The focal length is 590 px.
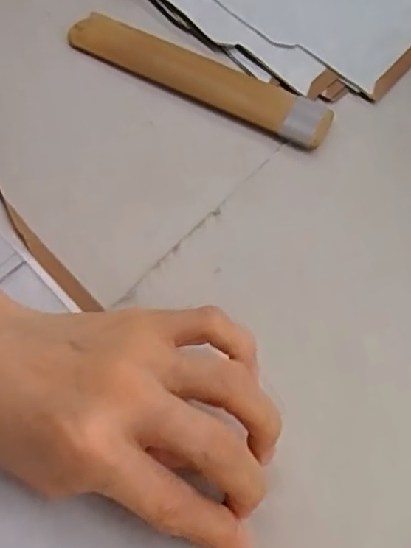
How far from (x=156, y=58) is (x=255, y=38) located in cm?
6.4

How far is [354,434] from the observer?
283 millimetres

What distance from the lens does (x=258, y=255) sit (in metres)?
0.31

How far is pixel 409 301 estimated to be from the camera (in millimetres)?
299

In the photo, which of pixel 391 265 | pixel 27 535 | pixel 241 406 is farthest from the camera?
pixel 391 265

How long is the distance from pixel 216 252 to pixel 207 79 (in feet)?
0.37

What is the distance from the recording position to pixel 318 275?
1.003 feet

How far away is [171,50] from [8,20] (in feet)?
0.36

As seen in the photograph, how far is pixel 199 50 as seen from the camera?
1.169 ft

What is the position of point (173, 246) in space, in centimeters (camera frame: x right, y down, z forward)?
(-1.6, -1.6, 31.1)

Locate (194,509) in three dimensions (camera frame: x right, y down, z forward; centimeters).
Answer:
(-0.3, 8.6, 24.0)

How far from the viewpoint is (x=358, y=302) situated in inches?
11.83

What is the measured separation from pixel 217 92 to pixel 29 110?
113 millimetres

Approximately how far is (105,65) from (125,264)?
0.14m

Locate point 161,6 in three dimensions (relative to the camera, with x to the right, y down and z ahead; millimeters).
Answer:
(-29, -177, 365)

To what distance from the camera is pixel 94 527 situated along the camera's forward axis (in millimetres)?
266

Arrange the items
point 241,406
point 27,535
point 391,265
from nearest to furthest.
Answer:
point 241,406, point 27,535, point 391,265

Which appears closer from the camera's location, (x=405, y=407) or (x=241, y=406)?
(x=241, y=406)

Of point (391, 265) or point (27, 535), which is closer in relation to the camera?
point (27, 535)

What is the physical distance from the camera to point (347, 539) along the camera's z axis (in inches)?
10.60

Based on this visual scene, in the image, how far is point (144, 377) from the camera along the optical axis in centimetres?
23.1

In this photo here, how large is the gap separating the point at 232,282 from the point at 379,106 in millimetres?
144

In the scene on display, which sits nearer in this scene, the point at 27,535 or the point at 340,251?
the point at 27,535
